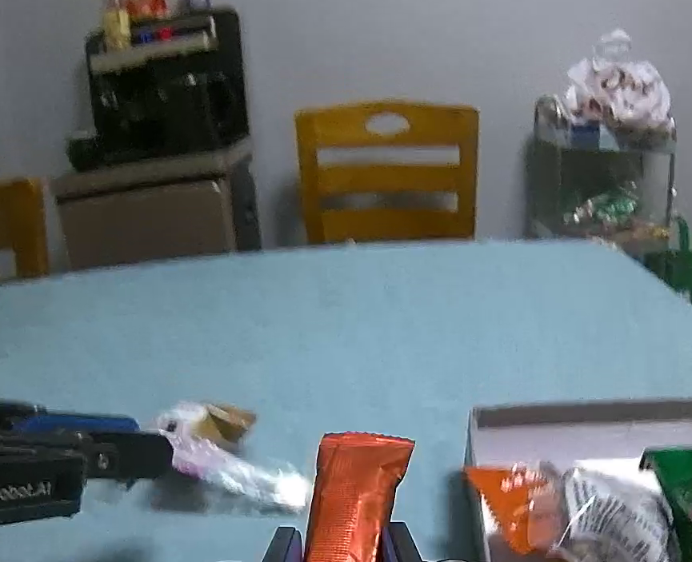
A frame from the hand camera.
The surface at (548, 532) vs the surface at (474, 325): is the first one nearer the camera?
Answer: yes
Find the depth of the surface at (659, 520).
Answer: It's about 20.9 centimetres away.
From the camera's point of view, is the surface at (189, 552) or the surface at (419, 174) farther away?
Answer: That's the surface at (419, 174).
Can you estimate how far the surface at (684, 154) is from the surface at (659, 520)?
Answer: It comes to 161.9 centimetres.
